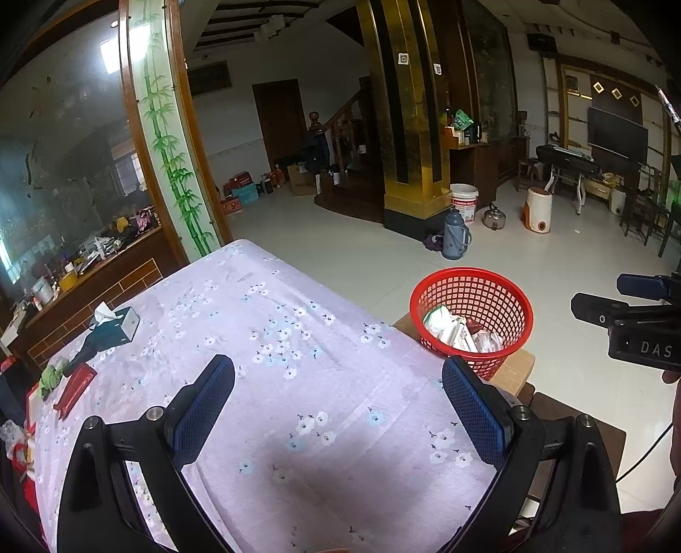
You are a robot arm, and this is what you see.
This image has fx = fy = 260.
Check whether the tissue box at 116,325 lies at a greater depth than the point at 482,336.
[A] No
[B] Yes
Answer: B
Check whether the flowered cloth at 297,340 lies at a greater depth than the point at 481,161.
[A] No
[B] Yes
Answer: A
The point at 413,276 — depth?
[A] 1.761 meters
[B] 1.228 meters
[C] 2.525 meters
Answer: A
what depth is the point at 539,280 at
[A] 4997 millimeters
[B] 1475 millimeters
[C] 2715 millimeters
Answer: B
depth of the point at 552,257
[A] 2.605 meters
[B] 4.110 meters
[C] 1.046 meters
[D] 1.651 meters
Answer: D
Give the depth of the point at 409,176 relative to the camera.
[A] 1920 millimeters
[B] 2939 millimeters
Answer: A
